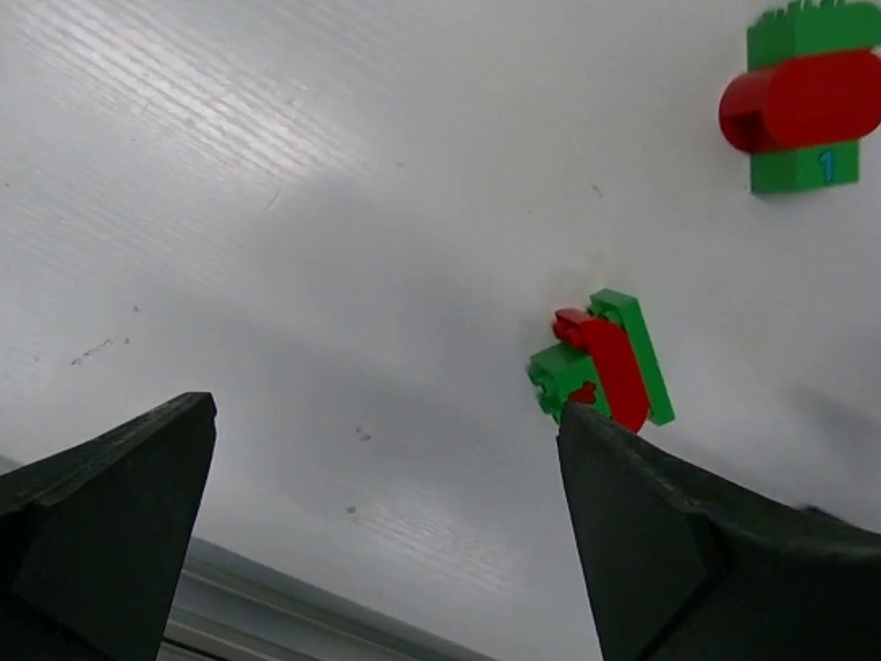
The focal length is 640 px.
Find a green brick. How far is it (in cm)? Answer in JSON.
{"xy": [813, 167], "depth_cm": 28.1}
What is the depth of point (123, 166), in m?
0.27
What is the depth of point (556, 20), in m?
0.28
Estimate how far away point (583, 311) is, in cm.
31.1
